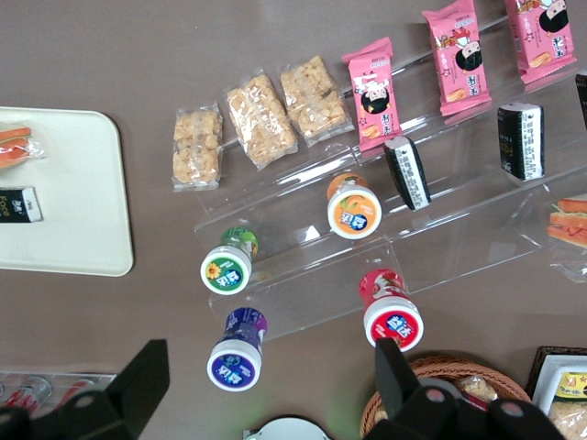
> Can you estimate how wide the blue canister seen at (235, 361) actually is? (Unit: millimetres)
49 mm.
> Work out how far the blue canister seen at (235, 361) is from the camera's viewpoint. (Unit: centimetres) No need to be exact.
36 cm.
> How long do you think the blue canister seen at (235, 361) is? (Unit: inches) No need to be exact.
4 in.
